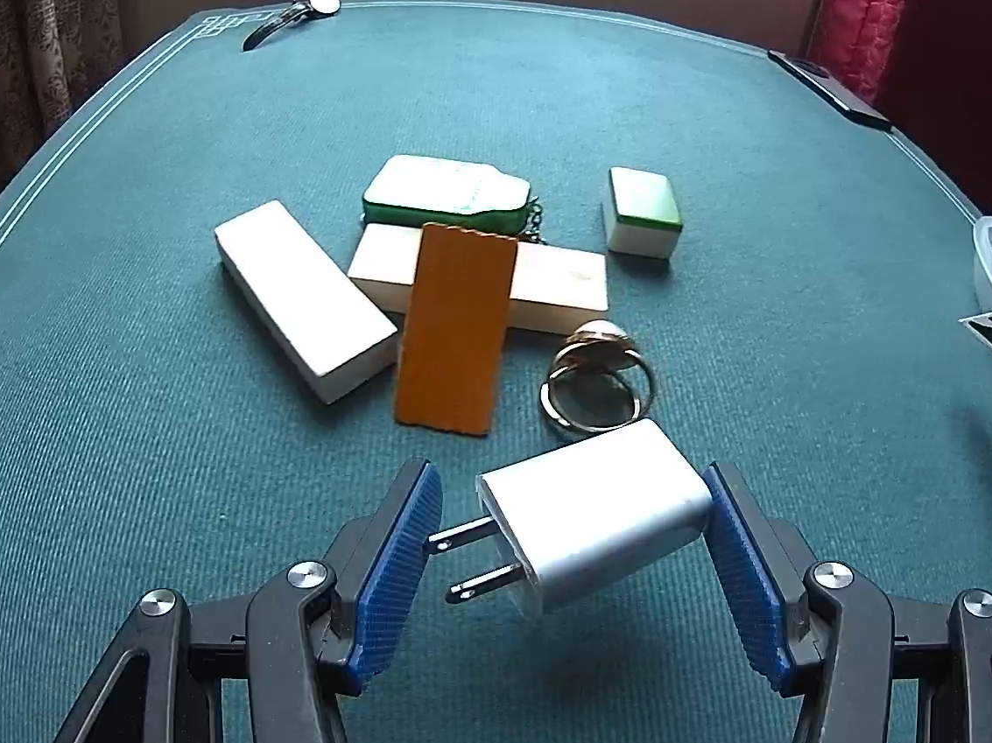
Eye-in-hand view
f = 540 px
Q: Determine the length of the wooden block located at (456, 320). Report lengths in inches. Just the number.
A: 2.3
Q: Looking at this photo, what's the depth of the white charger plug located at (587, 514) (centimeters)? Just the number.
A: 10.3
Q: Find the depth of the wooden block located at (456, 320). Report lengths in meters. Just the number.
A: 0.157
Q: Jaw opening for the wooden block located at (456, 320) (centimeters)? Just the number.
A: 3.0
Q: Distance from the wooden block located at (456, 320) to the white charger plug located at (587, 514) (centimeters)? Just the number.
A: 7.6
